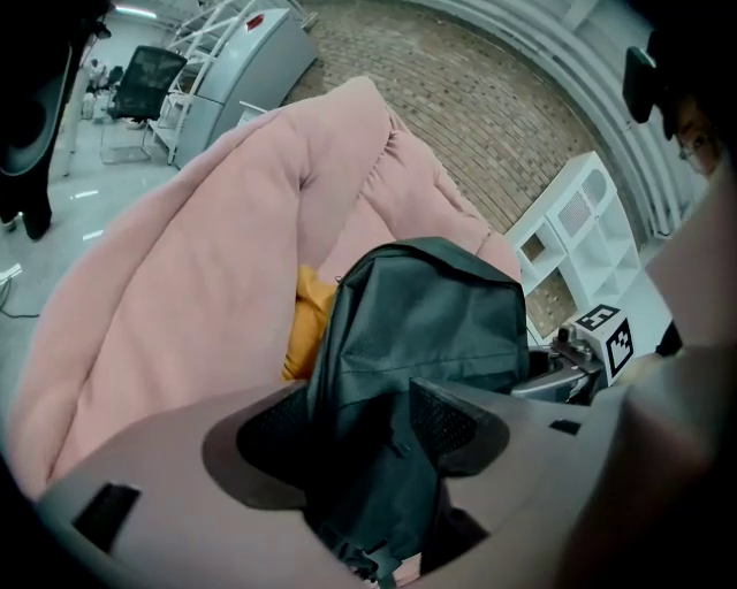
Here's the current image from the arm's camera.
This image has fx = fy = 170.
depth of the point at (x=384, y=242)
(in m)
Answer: 0.325 meters
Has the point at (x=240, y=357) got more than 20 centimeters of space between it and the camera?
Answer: no
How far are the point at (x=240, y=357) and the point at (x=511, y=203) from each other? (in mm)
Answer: 1508 millimeters
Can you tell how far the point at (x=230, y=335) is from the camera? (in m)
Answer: 0.083 meters
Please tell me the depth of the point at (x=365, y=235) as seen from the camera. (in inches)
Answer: 11.7 inches
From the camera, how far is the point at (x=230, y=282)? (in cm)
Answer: 9.0 centimeters
